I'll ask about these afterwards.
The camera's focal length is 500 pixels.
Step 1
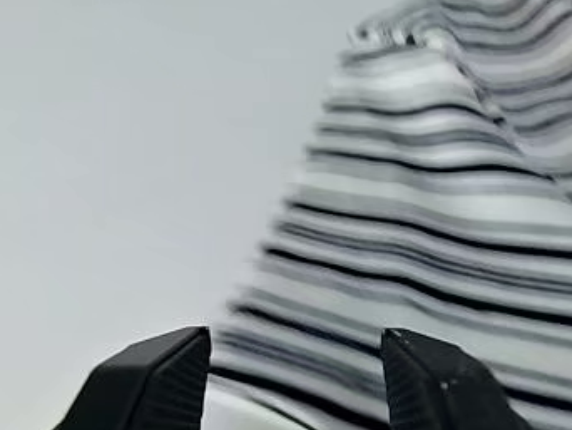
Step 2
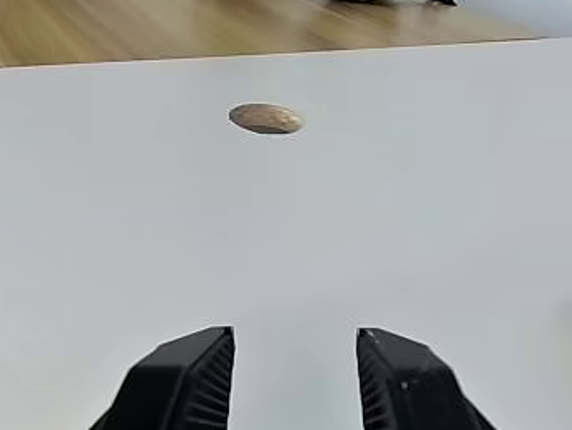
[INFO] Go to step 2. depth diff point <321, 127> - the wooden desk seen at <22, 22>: -11.3 cm
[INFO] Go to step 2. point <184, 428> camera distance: 6.3 cm
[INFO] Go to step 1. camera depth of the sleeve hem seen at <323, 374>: 11.9 cm
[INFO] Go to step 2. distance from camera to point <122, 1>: 54.8 cm
